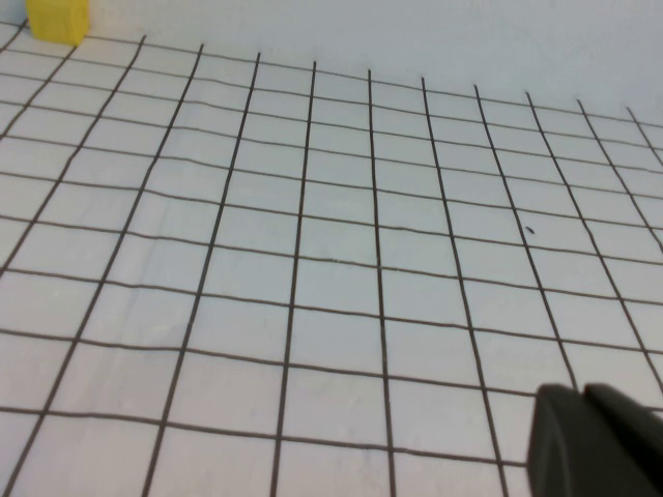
Operator: What distance separates pixel 86,322 from the camera? Tell me briefly.
Robot: 33.3 centimeters from the camera.
Operator: Along the viewing direction, how far away is pixel 317,164? Tell me briefly.
Robot: 47.2 centimeters from the camera.
Operator: In this picture, how far from the camera is pixel 458,118? Tell me briefly.
Robot: About 56.7 centimeters from the camera.
Operator: Which of these is closer to the viewer: pixel 540,236 or pixel 569,105? Tell me briefly.
Robot: Pixel 540,236 is closest.
Operator: Not the pixel distance, the real one: how far is pixel 86,322 from pixel 334,279? Tell me briefly.
Robot: Somewhere around 14.3 centimeters.
Operator: Estimate the true distance between pixel 458,118 and pixel 540,236. Tell me briefly.
Robot: ~16.2 centimeters
Operator: camera to pixel 95,169 distance pls
Tell me briefly.
Robot: Close to 42.4 centimeters.
